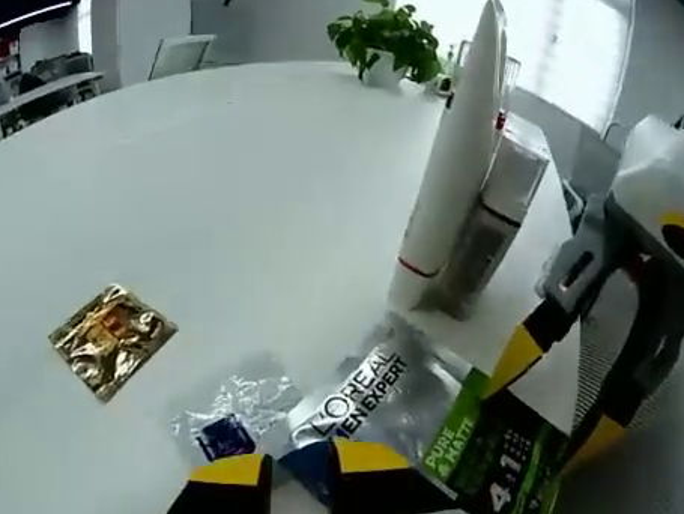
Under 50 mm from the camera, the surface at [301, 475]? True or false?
False
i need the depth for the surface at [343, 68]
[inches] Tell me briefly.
The depth of the surface at [343, 68] is 47.7 in.
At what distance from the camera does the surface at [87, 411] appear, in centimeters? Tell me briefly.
In this image, the depth of the surface at [87, 411] is roughly 10.8 cm.
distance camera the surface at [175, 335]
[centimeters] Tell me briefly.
Looking through the camera, the surface at [175, 335] is about 15.5 cm away.
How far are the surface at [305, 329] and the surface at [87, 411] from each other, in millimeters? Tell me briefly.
Between the surface at [305, 329] and the surface at [87, 411], the distance is 131 mm.
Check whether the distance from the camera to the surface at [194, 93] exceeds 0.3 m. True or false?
True
